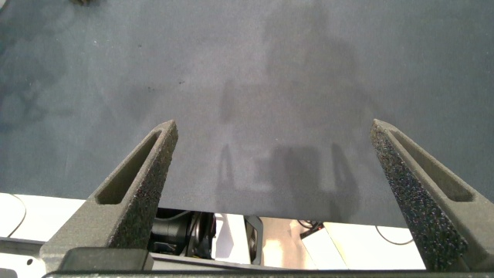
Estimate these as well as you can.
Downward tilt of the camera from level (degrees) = 83
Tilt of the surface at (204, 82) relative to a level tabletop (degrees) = 0
